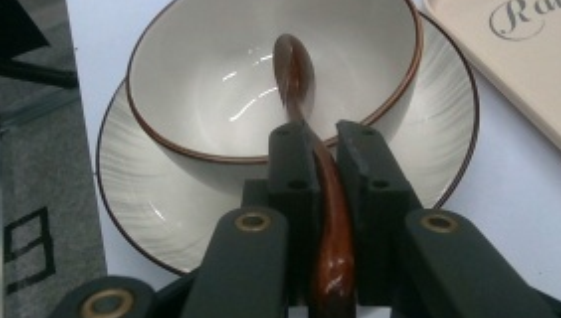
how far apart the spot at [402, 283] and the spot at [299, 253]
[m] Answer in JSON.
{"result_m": 0.021}
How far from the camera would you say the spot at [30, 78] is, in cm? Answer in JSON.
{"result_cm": 128.3}
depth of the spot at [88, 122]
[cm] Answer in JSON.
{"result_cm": 27.6}
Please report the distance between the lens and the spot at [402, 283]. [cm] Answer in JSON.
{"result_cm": 8.0}
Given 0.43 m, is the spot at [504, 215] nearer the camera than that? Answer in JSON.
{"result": true}
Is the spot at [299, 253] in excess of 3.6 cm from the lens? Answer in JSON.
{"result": true}
